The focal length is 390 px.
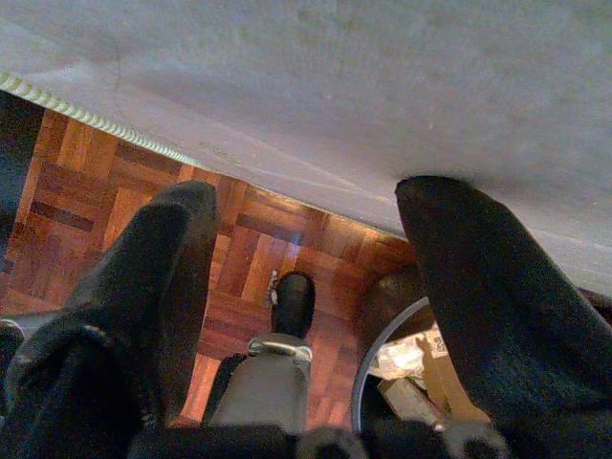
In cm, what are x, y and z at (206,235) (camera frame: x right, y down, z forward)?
(-2.2, 0.2, 8.6)

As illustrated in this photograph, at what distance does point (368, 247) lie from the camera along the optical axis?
0.695m

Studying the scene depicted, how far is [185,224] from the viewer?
72 millimetres

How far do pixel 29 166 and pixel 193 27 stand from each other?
85.6cm

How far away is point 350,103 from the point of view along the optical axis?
71mm

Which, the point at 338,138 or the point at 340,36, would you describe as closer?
the point at 340,36

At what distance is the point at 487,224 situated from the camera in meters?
0.071

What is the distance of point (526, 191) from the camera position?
0.273ft

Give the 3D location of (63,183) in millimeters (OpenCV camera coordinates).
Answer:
(-470, -81, 742)

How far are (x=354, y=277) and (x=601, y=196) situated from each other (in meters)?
0.633

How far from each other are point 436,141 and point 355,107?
18 mm

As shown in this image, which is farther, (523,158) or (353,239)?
(353,239)

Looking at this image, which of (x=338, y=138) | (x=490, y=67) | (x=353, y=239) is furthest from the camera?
(x=353, y=239)

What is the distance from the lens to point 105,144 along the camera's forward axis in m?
0.730

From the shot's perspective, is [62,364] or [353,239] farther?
[353,239]

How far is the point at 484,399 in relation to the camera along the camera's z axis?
2.58 inches

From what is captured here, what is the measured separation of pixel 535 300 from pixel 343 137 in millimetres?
58

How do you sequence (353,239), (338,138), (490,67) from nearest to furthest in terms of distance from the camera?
1. (490,67)
2. (338,138)
3. (353,239)

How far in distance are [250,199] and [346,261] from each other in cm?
21.1

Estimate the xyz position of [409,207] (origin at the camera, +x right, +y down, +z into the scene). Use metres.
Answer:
(0.025, -0.004, 0.096)

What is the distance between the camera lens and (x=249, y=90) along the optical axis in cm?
8.1

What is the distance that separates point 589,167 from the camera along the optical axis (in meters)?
0.066
